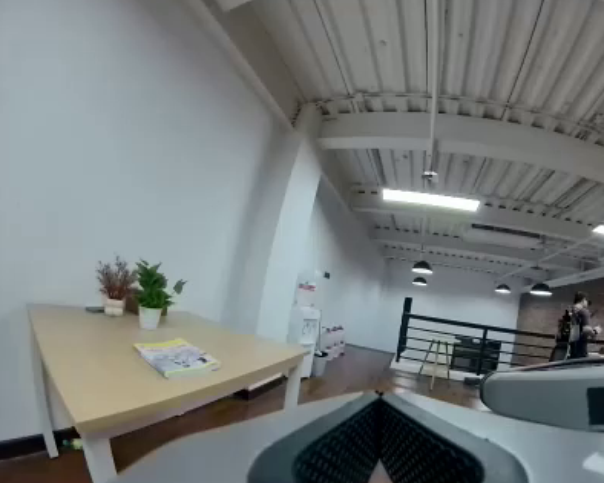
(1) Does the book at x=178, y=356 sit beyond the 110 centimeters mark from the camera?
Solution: no
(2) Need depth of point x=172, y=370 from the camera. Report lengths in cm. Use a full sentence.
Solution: The photo places point x=172, y=370 at a depth of 58 centimeters.
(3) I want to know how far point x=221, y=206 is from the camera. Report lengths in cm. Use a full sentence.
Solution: Point x=221, y=206 sits 189 centimeters from the camera.
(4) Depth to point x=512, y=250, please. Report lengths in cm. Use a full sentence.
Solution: The camera's distance to point x=512, y=250 comes out to 339 centimeters.
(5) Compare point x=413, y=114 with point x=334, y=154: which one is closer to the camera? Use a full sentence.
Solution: Comparing point x=413, y=114 with point x=334, y=154, the nearer to the camera is point x=413, y=114.
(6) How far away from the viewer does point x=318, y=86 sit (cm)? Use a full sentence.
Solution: The estimated depth of point x=318, y=86 from the camera is 224 centimeters.
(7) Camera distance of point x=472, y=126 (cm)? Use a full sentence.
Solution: The camera's distance to point x=472, y=126 comes out to 174 centimeters.
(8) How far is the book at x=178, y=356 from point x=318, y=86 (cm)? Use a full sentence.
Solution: The segment joining the book at x=178, y=356 and point x=318, y=86 has a length of 253 centimeters.
